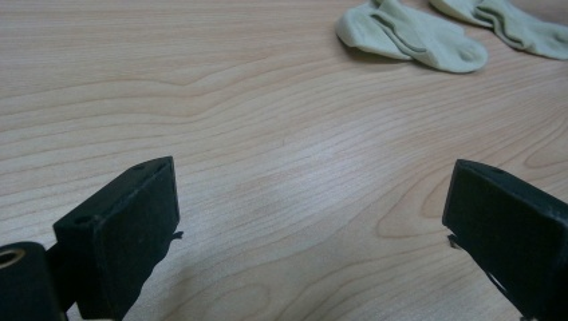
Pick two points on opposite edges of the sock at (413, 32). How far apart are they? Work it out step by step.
Physical span ≈ 9.5 cm
Endpoints: (372, 15), (483, 63)
Span in pixels = √((483 − 372)² + (63 − 15)²) = 121 px
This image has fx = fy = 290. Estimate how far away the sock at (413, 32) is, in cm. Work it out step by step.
Depth = focal length × physical span ÷ span in pixels = 290 × 9.5 ÷ 121 = 22.8 cm
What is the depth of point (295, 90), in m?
0.179
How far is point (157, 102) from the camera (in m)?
0.154
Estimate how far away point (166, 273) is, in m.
0.105
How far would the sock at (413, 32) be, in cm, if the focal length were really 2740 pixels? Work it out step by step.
Depth = focal length × physical span ÷ span in pixels = 2740 × 9.5 ÷ 121 = 215.1 cm
